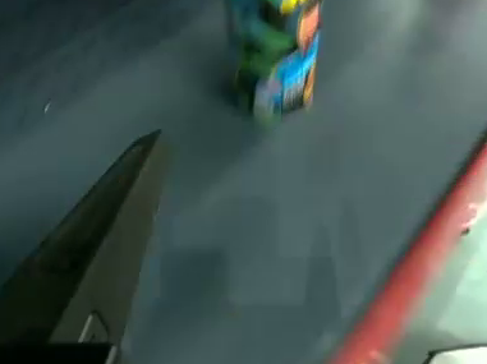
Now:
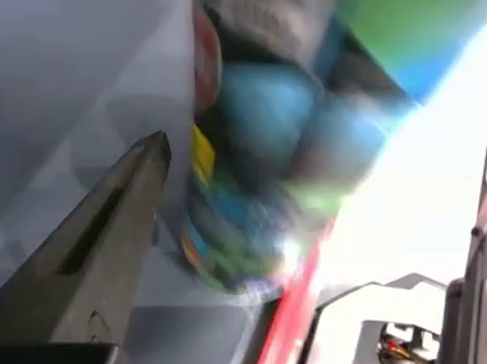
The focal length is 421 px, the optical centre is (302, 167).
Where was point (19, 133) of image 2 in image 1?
[257, 114]
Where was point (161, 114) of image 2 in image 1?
[346, 118]
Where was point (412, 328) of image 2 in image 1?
out of view
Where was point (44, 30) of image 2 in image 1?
hidden
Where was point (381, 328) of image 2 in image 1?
out of view
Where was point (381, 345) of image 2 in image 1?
out of view
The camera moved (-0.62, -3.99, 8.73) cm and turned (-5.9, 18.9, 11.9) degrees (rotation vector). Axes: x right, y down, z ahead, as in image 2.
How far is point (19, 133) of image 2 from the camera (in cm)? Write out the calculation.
Same point in image 1: (257, 114)
Lens distortion: small
With the camera's turn undone = (257, 114) rotated by (5.9, -18.9, -11.9) degrees = (88, 89)
Shift in x = 88 - 19 = 69 px
Pixels from centre = 88 - 302 = -214 px
Depth = (focal length × move right - pixels from centre × move ahead) / shift = (421 × (-0.62) - (-214) × 8.73) / 69 = (-261.02 - (-1868.22)) / 69 = 1607.2 / 69 = 23.3 cm
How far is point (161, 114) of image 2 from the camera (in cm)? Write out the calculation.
Same point in image 1: (346, 118)
Lens distortion: small
With the camera's turn undone = (346, 118) rotated by (5.9, -18.9, -11.9) degrees = (189, 78)
Shift in y = 78 - 114 = -36 px
Pixels from centre = 78 - 167 = -89 px
Depth = (focal length × move down - pixels from centre × move ahead) / shift = (421 × (-3.99) - (-89) × 8.73) / (-36) = (-1679.79 - (-776.97)) / (-36) = -902.82 / (-36) = 25.1 cm
